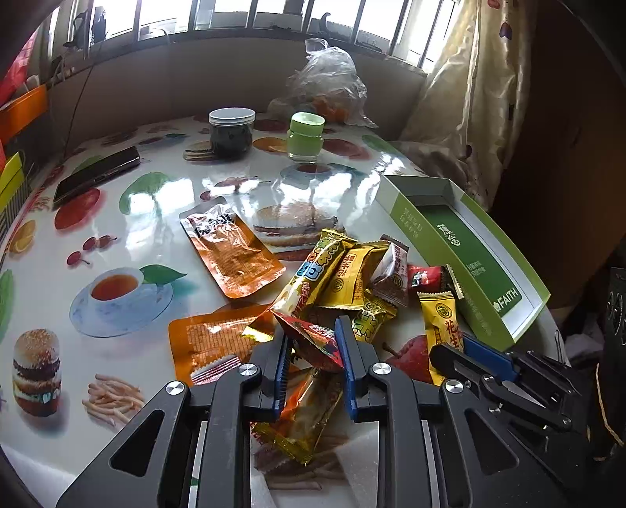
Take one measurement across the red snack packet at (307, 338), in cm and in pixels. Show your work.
True span ≈ 1.7 cm
Edge pixels: (302, 357), (313, 323)
Span in the image = √((313 - 302)² + (357 - 323)²) = 36 px
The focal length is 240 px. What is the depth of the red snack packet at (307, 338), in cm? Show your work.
Distance from the camera = focal length · true span / span in the image = 240 · 1.7 / 36 = 11.3 cm
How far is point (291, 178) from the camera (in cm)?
29.6
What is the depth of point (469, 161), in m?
0.537
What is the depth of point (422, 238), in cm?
23.8
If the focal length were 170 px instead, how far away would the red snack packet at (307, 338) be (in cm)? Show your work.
Distance from the camera = focal length · true span / span in the image = 170 · 1.7 / 36 = 8.0 cm
